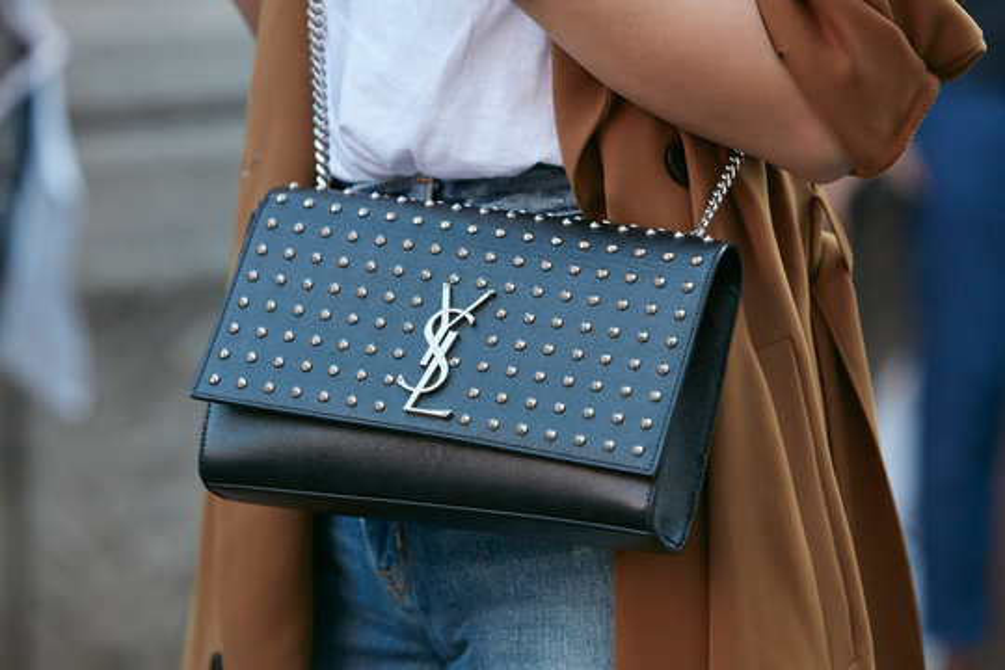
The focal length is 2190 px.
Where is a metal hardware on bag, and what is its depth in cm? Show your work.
Pixel: (440, 350)
Edge pixels: (415, 412), (486, 291)
Size in pixels = sqrt((486 - 415)**2 + (412 - 291)**2) = 140 px
Real size ~ 7.0 cm
Depth = focal length * real size / size in pixels = 2190 * 7.0 / 140 = 109.5 cm
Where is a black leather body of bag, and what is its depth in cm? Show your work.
Pixel: (469, 367)
Edge pixels: (209, 352), (719, 386)
Size in pixels = sqrt((719 - 209)**2 + (386 - 352)**2) = 511 px
Real size ~ 25.5 cm
Depth = focal length * real size / size in pixels = 2190 * 25.5 / 511 = 109.3 cm
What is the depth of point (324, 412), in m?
1.099
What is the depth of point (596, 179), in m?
1.129
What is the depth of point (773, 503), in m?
1.109
